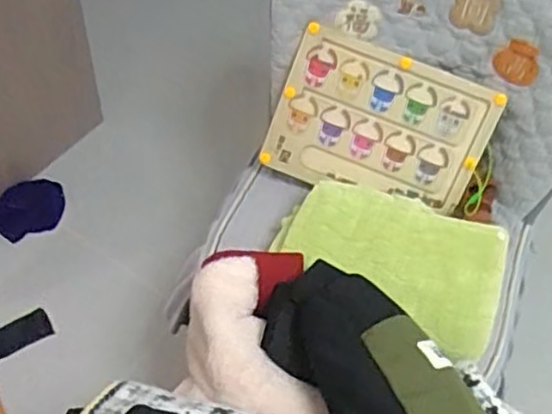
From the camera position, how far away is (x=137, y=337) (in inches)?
53.48

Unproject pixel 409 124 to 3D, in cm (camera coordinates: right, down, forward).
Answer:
(18.6, -11.6, 94.2)

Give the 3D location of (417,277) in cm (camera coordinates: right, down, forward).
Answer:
(17.6, 8.8, 84.0)

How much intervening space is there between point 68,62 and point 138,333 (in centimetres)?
58.6

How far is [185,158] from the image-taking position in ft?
5.37

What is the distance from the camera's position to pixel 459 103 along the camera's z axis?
3.030 feet

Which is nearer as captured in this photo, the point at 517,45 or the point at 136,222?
the point at 517,45

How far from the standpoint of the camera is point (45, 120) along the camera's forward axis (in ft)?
4.71

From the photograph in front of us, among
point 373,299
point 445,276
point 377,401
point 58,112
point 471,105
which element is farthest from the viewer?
point 58,112

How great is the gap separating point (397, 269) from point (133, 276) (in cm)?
71.6

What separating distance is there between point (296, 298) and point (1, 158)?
0.87 meters

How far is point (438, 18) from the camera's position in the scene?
907 mm

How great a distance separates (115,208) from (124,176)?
108 mm

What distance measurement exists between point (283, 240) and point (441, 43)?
35.0 cm

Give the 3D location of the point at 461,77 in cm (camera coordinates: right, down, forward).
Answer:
(25.2, -17.6, 92.0)

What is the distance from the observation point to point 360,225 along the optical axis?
86.7 centimetres

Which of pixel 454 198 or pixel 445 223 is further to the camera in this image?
pixel 454 198

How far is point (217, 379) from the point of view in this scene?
75.1cm

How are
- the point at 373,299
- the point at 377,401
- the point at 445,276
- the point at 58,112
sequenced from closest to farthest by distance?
the point at 377,401
the point at 373,299
the point at 445,276
the point at 58,112

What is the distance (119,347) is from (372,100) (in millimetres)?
747

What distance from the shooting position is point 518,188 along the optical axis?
3.209 feet

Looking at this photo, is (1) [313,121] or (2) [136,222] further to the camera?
(2) [136,222]

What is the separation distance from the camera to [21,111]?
1345 mm
